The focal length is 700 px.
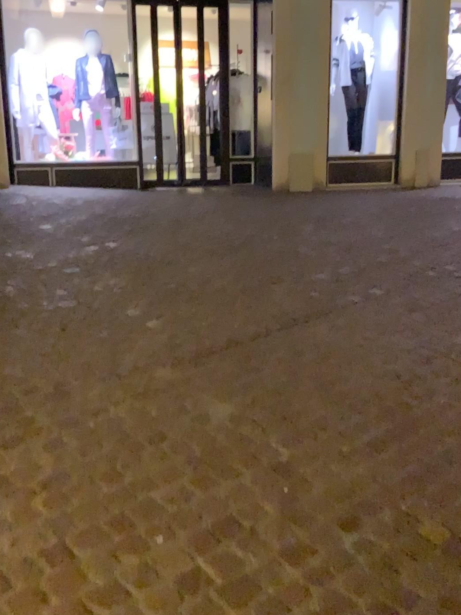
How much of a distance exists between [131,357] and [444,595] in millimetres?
1767

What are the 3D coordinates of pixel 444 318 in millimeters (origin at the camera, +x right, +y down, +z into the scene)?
(1184, 60, 3896)

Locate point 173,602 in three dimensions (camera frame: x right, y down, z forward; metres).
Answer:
(-0.15, 0.77, 1.87)

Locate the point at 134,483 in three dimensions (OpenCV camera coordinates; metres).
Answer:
(-0.32, 0.58, 2.34)

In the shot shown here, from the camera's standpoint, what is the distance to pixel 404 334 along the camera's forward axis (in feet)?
12.0

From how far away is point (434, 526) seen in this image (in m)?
2.22

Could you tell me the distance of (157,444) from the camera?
2583 millimetres

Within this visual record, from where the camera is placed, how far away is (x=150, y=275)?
4.38 m

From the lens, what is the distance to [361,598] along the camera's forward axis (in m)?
1.92

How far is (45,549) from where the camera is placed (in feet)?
6.63

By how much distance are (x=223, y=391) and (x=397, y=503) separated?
0.94 metres

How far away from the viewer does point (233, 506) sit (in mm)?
2254

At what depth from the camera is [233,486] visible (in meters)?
2.35

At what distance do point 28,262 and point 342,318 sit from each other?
2.04m

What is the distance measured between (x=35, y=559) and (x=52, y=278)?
8.08 feet

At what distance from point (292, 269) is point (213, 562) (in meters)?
2.81

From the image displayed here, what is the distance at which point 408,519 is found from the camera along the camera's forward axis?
2.24m
